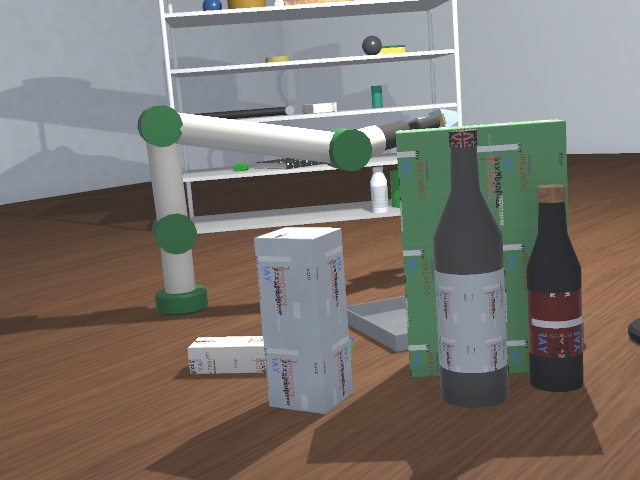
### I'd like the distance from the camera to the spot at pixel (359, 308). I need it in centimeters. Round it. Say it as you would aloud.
One hundred twenty-seven centimetres.

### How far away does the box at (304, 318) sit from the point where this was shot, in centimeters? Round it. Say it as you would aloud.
Eighty-nine centimetres.

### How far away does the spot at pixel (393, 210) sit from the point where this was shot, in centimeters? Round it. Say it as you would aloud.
Two hundred thirty-seven centimetres.

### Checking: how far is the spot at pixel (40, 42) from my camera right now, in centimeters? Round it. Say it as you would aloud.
Three hundred sixty-five centimetres.

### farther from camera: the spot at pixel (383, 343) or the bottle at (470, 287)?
The spot at pixel (383, 343).

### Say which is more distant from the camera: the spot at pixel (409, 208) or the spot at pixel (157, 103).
The spot at pixel (157, 103).

